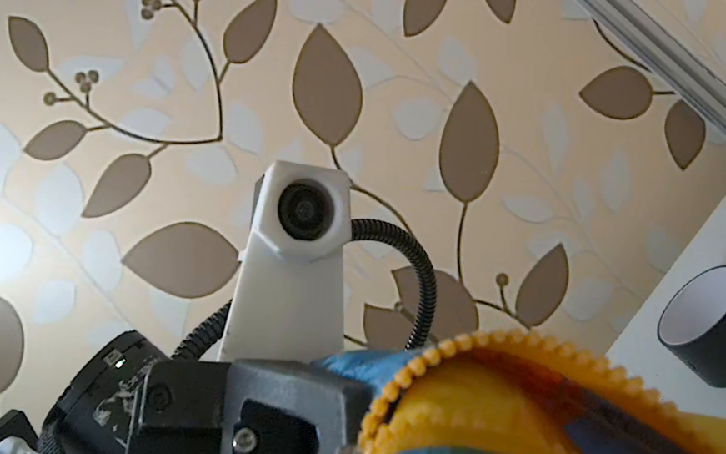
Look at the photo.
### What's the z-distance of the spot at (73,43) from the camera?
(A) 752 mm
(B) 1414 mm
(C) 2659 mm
(A)

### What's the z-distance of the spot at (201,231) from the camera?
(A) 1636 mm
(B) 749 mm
(B)

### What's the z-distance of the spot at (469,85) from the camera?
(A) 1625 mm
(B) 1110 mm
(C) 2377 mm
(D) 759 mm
(D)

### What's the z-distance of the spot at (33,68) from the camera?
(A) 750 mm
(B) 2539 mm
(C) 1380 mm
(A)

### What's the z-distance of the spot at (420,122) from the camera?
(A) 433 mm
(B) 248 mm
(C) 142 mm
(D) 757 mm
(D)

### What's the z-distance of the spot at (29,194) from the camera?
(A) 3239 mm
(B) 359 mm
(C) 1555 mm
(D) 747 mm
(D)

